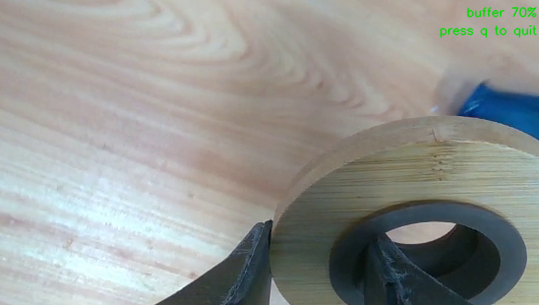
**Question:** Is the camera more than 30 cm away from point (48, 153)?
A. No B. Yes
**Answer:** A

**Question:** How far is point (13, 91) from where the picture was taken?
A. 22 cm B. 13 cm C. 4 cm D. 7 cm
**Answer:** A

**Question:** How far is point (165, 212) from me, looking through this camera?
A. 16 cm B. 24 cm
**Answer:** B

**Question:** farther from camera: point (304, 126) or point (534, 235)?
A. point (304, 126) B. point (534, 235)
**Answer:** A

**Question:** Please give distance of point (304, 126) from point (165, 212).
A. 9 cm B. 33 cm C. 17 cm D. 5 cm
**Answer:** A

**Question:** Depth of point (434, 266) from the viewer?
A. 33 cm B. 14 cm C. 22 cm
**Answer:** B

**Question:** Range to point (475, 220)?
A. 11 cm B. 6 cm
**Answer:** A

